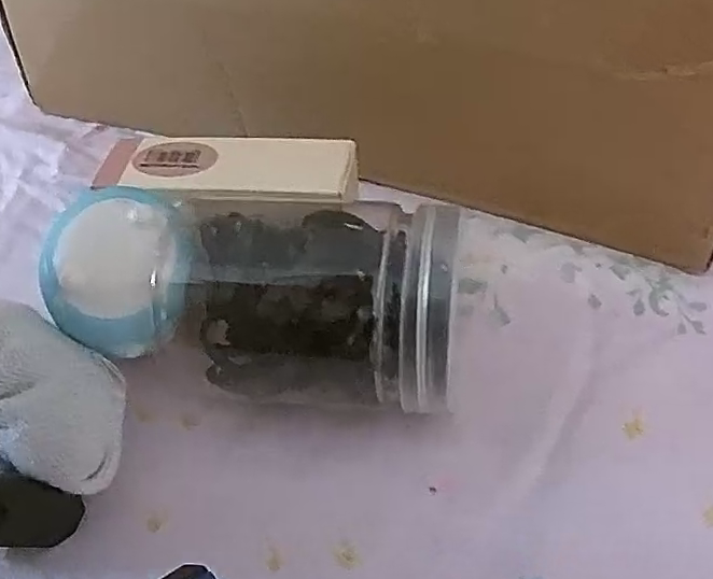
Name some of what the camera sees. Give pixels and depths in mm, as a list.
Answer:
- box (402, 54): 229 mm

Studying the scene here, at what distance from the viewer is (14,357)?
19.2cm

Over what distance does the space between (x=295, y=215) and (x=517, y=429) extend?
0.269ft

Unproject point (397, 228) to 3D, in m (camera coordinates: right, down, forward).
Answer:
(0.010, -0.015, 0.197)

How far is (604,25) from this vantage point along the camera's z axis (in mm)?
193

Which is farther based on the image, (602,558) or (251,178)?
(251,178)

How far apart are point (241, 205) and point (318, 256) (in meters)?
0.038

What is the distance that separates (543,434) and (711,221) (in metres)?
0.083

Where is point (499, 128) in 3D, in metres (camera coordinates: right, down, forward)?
(0.041, -0.049, 0.235)

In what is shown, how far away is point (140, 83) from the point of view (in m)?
0.293

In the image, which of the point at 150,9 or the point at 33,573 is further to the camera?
the point at 150,9

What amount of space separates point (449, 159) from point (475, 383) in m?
0.076

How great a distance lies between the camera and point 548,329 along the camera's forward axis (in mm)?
230

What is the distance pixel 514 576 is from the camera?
0.180 metres

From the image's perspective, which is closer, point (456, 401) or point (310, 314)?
point (310, 314)

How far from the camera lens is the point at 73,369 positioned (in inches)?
7.73

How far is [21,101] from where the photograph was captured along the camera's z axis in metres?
0.349

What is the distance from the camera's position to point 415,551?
18.7cm
